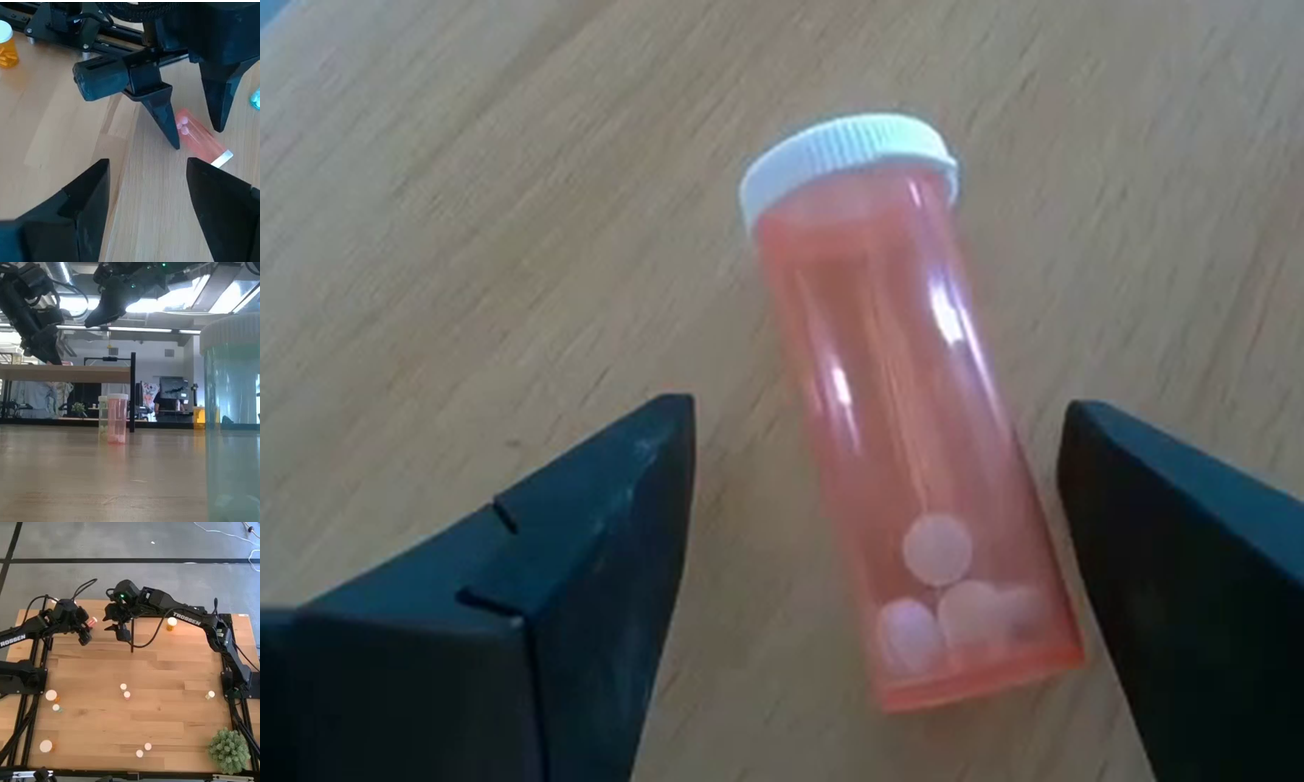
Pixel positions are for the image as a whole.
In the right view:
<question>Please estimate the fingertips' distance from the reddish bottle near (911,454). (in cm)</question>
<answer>0.4 cm</answer>
